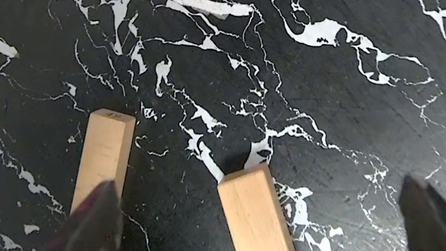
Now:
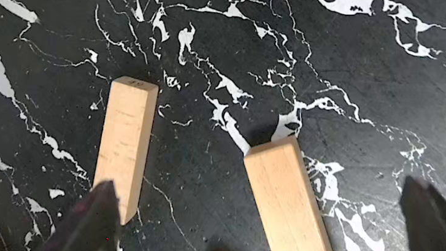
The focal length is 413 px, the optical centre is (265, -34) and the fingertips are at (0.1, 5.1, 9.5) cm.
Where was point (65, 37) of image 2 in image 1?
[44, 71]
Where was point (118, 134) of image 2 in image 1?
[95, 166]
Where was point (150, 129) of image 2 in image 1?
[127, 160]
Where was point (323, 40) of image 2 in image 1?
[292, 70]
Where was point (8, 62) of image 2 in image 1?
out of view
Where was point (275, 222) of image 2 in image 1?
[248, 248]
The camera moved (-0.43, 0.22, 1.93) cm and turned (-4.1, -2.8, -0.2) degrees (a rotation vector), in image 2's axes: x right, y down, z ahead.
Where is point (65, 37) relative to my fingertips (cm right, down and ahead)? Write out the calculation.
Same point in image 1: (44, 71)
Lens distortion: small
With the camera's turn undone = (44, 71) rotated by (4.1, 2.8, 0.2) degrees = (72, 37)
Shift in x = 72 - 65 = 7 px, too small to triangulate
Depth by eye: about 27.2 cm
Right of the camera: about -13.1 cm
Down from the camera: about 4.4 cm
From the fingertips = (right, down, depth) - fingertips = (-13.1, 4.4, 27.2) - (0.1, 5.1, 9.5) = (-13.2, -0.7, 17.7) cm
Between the fingers? no
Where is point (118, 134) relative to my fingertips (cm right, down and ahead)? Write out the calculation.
Same point in image 1: (95, 166)
Lens distortion: small
With the camera's turn undone = (95, 166) rotated by (4.1, 2.8, 0.2) degrees = (122, 127)
Shift in y = 127 - 134 = -7 px, too small to triangulate
Depth by eye: about 24.5 cm
Right of the camera: about -8.7 cm
Down from the camera: about 9.3 cm
From the fingertips = (right, down, depth) - fingertips = (-8.7, 9.3, 24.5) - (0.1, 5.1, 9.5) = (-8.8, 4.2, 15.0) cm
Between the fingers? no
